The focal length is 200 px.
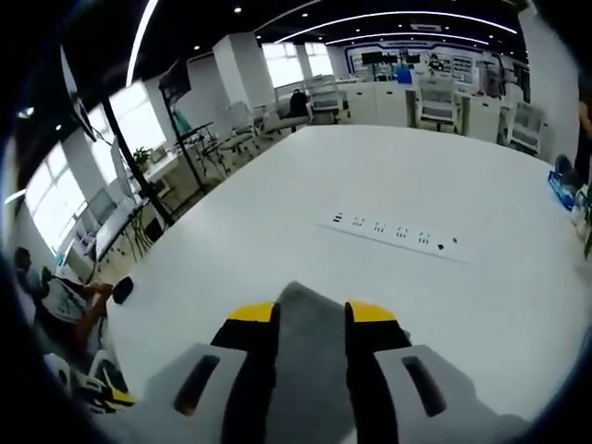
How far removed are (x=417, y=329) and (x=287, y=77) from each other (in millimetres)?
6272

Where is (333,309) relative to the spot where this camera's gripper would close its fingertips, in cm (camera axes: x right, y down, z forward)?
(2.6, 7.6, 12.3)

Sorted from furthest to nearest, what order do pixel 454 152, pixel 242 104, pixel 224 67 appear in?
pixel 224 67
pixel 242 104
pixel 454 152

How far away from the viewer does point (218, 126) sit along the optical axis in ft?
13.34

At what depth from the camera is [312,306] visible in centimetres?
26.1

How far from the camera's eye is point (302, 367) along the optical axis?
0.636 ft

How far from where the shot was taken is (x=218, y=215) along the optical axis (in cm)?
51.1

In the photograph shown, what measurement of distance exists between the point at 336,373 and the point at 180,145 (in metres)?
1.92

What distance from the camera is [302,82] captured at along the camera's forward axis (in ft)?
8.42

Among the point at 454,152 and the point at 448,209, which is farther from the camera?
the point at 454,152

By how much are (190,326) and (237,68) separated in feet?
16.02

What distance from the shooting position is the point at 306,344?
0.22 metres

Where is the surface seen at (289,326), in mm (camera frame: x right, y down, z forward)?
(-24, 157, 243)

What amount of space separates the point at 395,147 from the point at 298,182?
13.58 inches

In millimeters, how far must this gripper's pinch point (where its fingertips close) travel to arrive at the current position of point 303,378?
159

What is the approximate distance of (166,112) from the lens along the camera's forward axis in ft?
10.44

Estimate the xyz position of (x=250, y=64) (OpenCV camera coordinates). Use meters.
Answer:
(-1.380, -3.697, 3.557)

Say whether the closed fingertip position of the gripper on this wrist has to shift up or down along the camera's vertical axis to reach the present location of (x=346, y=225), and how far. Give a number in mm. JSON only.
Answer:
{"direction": "up", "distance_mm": 37}

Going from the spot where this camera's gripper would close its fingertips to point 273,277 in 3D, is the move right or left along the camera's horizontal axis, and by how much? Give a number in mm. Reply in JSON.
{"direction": "left", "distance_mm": 68}

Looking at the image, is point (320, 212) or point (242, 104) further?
point (242, 104)

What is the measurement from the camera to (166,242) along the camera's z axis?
48.5 cm

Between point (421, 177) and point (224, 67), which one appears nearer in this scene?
point (421, 177)

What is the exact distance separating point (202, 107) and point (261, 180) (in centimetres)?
459.9

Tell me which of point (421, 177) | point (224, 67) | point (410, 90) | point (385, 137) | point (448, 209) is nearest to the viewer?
point (448, 209)

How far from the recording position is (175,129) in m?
1.34

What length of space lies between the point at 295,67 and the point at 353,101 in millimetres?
4009

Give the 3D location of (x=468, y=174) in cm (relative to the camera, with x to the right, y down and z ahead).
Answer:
(43.6, -11.1, 38.3)
